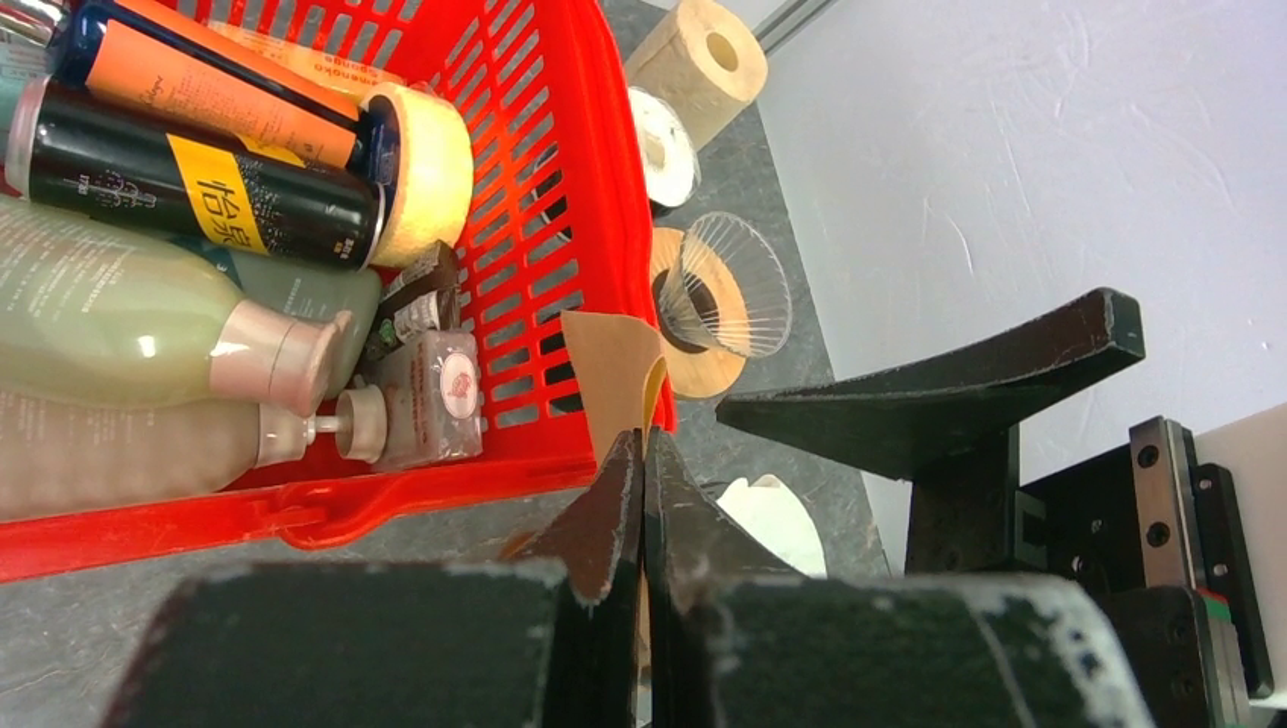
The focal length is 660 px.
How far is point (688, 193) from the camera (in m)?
0.540
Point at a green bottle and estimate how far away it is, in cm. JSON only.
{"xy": [131, 329], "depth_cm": 27.2}
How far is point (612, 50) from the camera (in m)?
0.318
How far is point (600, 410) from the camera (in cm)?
16.1
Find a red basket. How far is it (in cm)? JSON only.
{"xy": [551, 269], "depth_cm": 32.6}
